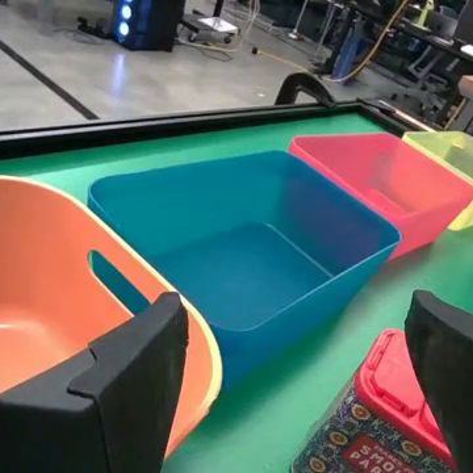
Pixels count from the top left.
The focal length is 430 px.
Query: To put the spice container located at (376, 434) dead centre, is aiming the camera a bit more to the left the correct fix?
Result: no
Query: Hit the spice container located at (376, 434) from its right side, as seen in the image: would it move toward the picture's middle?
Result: yes
